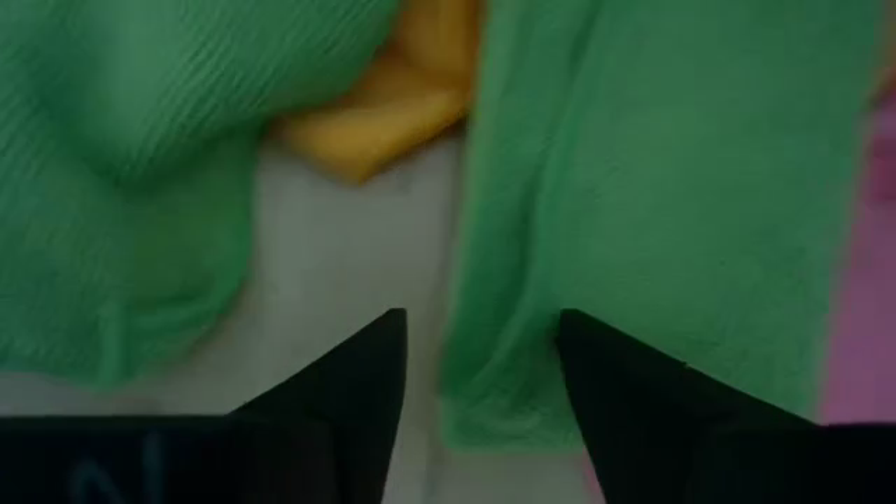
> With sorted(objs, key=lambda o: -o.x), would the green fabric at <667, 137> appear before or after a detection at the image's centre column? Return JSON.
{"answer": "before"}
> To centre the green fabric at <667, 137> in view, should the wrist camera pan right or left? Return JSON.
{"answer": "right"}
